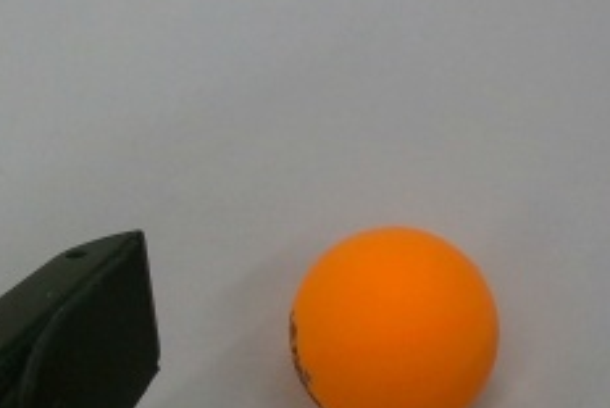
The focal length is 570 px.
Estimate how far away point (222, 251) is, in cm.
14.3
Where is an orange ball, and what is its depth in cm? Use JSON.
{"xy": [395, 317], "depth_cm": 10.1}
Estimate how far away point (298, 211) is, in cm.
15.0
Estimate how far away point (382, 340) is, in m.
0.100
